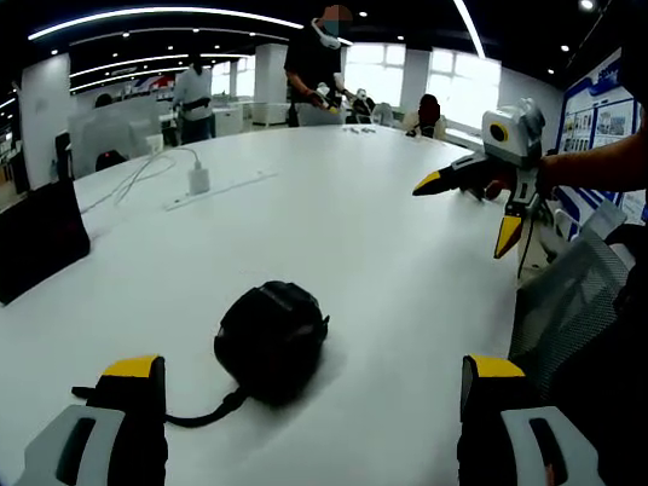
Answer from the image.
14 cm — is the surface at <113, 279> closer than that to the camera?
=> no
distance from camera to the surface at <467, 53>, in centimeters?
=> 379.0 cm
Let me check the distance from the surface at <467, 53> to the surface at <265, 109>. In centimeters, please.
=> 479.6 cm
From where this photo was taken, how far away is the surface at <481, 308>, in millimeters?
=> 286 mm
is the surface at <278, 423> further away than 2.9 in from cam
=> yes
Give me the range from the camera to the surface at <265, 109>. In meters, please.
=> 5.062 m
